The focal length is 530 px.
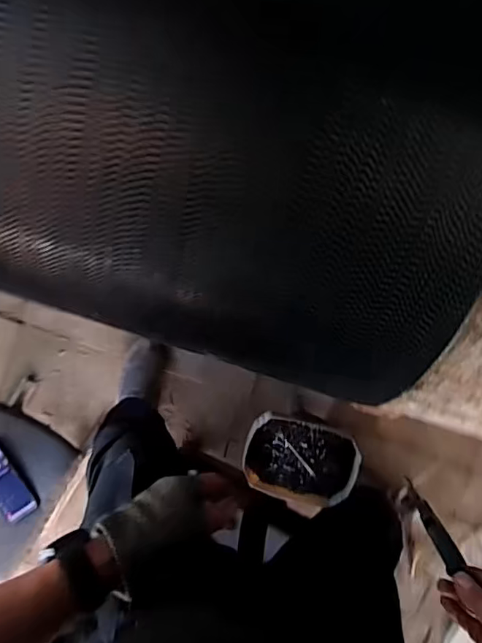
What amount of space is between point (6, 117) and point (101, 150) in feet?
0.346

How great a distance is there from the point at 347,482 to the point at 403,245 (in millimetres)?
489

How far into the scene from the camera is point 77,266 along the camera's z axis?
25.26 inches

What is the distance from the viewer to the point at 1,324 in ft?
4.214

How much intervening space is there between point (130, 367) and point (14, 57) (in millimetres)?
815

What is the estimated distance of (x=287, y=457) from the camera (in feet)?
2.887

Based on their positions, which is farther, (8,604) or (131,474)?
(131,474)

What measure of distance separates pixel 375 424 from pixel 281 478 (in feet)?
1.449

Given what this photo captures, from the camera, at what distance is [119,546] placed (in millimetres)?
461

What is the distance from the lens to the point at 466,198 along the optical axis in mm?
529

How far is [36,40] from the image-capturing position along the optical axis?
520mm

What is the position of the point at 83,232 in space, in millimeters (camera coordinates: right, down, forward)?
(-178, -100, 601)

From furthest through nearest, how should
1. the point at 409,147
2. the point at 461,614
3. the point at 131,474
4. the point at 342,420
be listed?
the point at 342,420 → the point at 131,474 → the point at 461,614 → the point at 409,147

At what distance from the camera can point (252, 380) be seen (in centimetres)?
127.5

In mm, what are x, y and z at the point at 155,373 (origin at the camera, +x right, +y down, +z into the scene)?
(-201, 122, 1243)

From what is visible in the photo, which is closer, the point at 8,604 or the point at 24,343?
the point at 8,604

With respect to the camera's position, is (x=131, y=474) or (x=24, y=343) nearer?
(x=131, y=474)

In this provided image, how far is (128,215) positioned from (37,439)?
66.5 centimetres

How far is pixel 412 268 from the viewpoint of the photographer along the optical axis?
1.823 ft

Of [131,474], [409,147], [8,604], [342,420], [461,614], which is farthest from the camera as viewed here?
[342,420]

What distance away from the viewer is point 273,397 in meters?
1.258

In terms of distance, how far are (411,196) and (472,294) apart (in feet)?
0.420

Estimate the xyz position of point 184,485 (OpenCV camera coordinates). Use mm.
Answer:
(-53, 155, 501)
